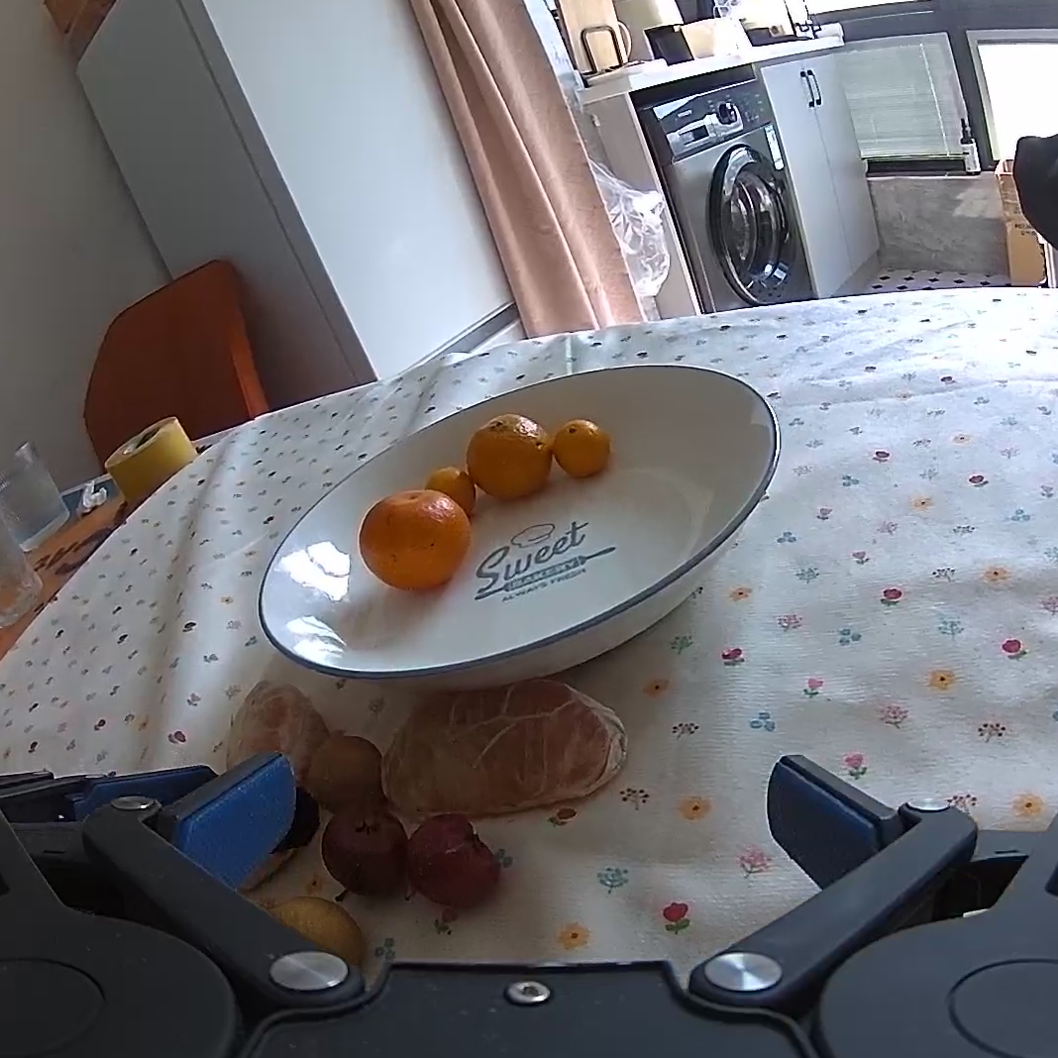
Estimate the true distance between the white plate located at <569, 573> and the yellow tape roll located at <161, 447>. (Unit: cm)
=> ~46.2 centimetres
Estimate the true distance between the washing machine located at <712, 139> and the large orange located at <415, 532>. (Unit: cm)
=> ~169.6 centimetres
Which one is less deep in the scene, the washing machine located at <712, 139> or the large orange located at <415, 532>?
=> the large orange
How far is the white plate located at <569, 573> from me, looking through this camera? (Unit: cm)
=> ~27.7 centimetres
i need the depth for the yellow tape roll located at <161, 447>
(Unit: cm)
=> ~57.7 centimetres
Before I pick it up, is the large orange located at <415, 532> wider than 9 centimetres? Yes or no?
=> no
